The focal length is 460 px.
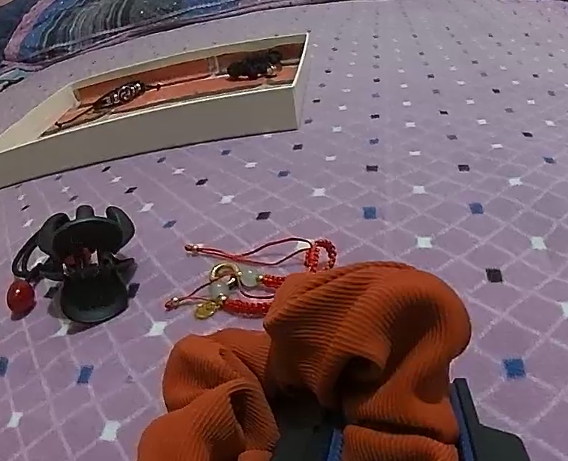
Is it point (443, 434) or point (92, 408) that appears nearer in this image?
point (443, 434)

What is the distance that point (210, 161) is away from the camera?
0.324 meters

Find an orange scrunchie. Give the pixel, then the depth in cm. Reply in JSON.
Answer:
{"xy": [364, 329], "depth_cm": 8.7}

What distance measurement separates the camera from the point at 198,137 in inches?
14.09

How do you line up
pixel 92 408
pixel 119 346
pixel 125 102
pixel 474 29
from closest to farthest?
1. pixel 92 408
2. pixel 119 346
3. pixel 125 102
4. pixel 474 29

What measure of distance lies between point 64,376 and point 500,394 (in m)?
0.165

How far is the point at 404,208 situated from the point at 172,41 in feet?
2.830

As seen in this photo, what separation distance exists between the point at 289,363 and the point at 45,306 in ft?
0.554

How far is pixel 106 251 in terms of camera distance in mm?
192

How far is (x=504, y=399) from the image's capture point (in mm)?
120

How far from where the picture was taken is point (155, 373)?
0.533 ft

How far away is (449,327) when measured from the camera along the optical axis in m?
0.088

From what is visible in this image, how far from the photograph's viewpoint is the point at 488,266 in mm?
176

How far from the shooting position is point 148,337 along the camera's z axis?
180 millimetres

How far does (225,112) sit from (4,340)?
0.737ft

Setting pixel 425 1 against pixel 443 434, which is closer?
pixel 443 434

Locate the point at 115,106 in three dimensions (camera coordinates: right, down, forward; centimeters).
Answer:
(-20.8, -14.9, 52.2)

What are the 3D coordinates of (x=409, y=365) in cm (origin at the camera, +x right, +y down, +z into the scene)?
(2.4, 2.7, 8.7)
